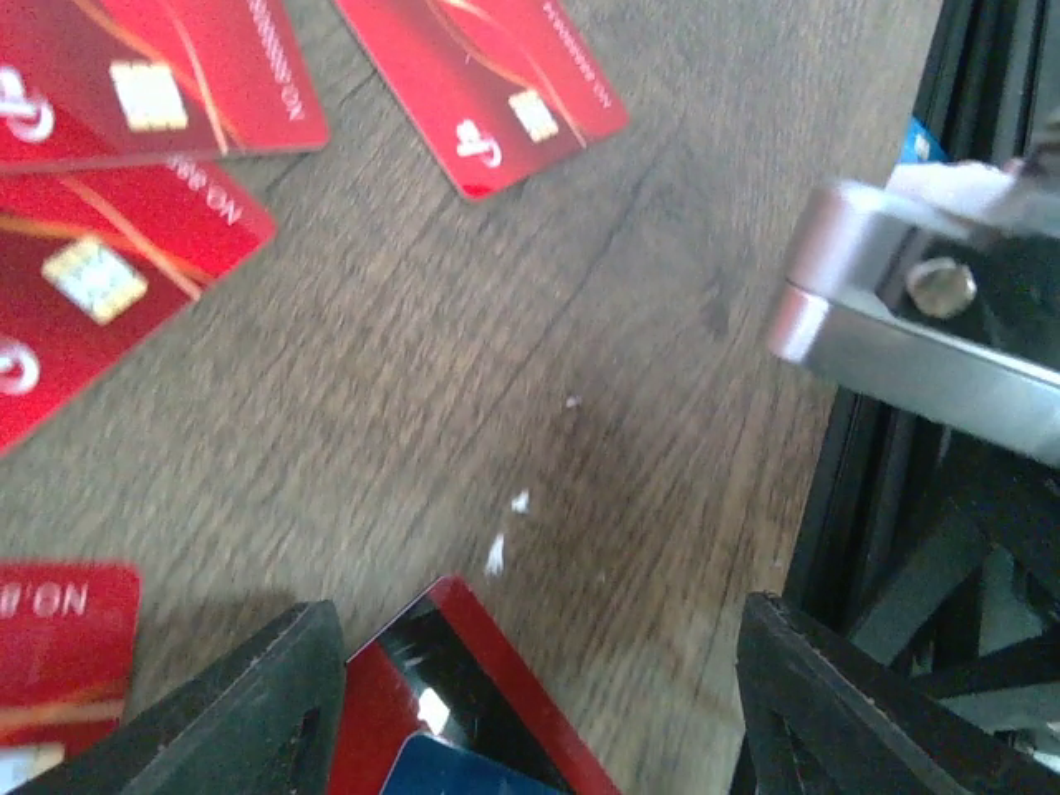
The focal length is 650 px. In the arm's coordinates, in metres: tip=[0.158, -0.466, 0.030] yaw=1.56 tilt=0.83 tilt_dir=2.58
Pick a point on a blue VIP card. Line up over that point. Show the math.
Blue VIP card: pixel (428, 769)
Where the gripper would land: (483, 629)
Error right in the image ≈ -0.009 m
Error up in the image ≈ -0.021 m
Image right, in the arm's axes = (cos(yaw), sin(yaw)) = (cos(1.56), sin(1.56)) = (0.011, 1.000)
Image up, in the arm's axes = (-sin(yaw), cos(yaw)) = (-1.000, 0.011)
Move = error right * image right + error up * image up = -0.009 * (0.011, 1.000) + (-0.021) * (-1.000, 0.011) = (0.021, -0.009) m
Goal = tip + move = (0.158, -0.466) + (0.021, -0.009) = (0.179, -0.475) m
Distance to move = sqrt(0.021^2 + (-0.009)^2) = 0.023 m
Lined up before moving (within 0.02 m)? 0.023 >= 0.02, so no
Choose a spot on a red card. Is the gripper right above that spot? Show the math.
Red card: pixel (499, 81)
Where the gripper would land: (483, 629)
Error right in the image ≈ 0.002 m
Error up in the image ≈ 0.111 m
Image right, in the arm's axes = (cos(yaw), sin(yaw)) = (cos(1.56), sin(1.56)) = (0.011, 1.000)
Image up, in the arm's axes = (-sin(yaw), cos(yaw)) = (-1.000, 0.011)
Move = error right * image right + error up * image up = 0.002 * (0.011, 1.000) + 0.111 * (-1.000, 0.011) = (-0.111, 0.003) m
Goal = tip + move = (0.158, -0.466) + (-0.111, 0.003) = (0.047, -0.463) m
Distance to move = sqrt((-0.111)^2 + 0.003^2) = 0.111 m
Lined up (within 0.02 m)? 0.111 >= 0.02, so no
